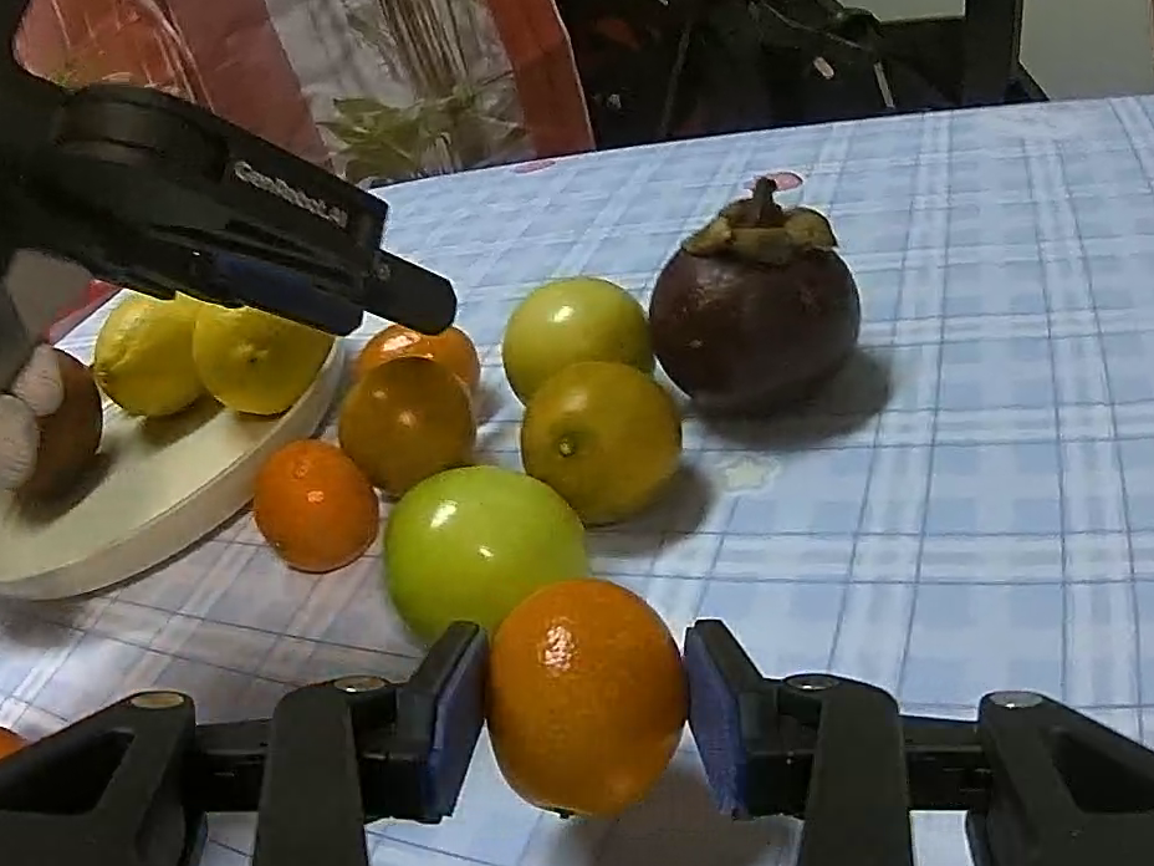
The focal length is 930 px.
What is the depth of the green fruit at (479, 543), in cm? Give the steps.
Physical size ≈ 4.7 cm
Endpoints: (387, 596), (560, 498)
Apparent size = √((560 - 387)² + (596 - 498)²) = 199 px
Distance = focal length · physical size / apparent size = 930 · 4.7 / 199 = 22.0 cm
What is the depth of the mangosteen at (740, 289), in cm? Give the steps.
Physical size ≈ 5.5 cm
Endpoints: (695, 233), (820, 387)
Apparent size = √((820 - 695)² + (387 - 233)²) = 198 px
Distance = focal length · physical size / apparent size = 930 · 5.5 / 198 = 25.8 cm
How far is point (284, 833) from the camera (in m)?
0.066
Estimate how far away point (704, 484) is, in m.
0.257
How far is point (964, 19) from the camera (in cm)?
88.1
